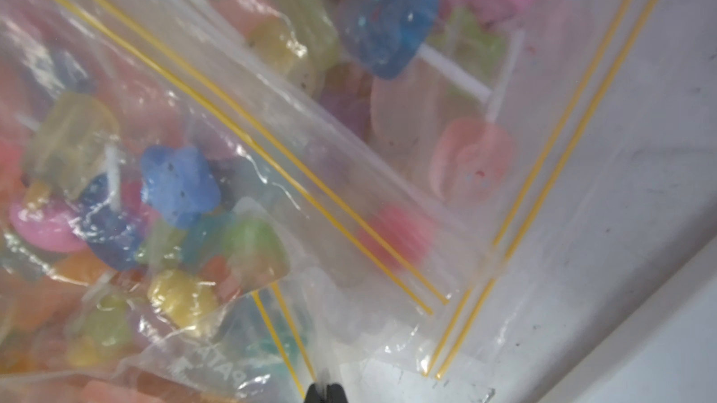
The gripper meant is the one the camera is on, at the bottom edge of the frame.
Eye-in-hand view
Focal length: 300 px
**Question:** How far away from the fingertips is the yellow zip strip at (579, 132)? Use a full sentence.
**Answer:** The Euclidean distance from the gripper fingertips to the yellow zip strip at (579, 132) is 104 millimeters.

